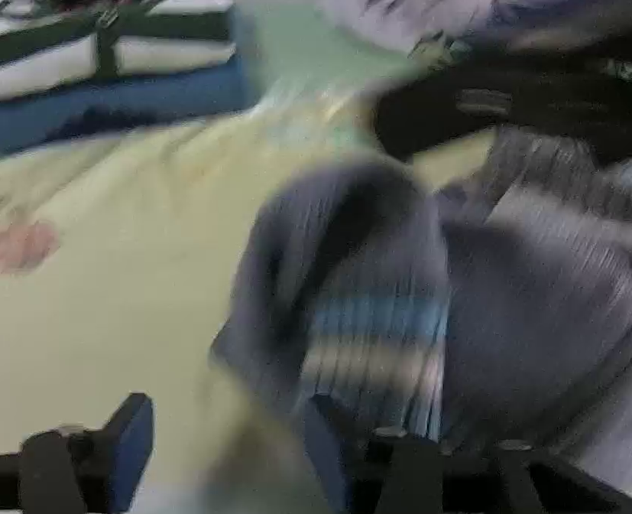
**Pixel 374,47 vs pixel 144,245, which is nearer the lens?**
Pixel 144,245

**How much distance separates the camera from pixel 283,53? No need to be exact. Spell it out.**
Five hundred forty millimetres

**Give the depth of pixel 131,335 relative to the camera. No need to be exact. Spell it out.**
Two hundred eighty-five millimetres

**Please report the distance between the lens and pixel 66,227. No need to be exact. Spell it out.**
Three hundred fifty millimetres

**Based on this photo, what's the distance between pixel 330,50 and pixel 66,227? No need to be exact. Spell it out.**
Three hundred twenty millimetres

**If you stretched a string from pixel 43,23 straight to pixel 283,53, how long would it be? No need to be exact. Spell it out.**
Two hundred forty-one millimetres

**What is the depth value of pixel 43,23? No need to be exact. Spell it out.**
Three hundred seventy-three millimetres

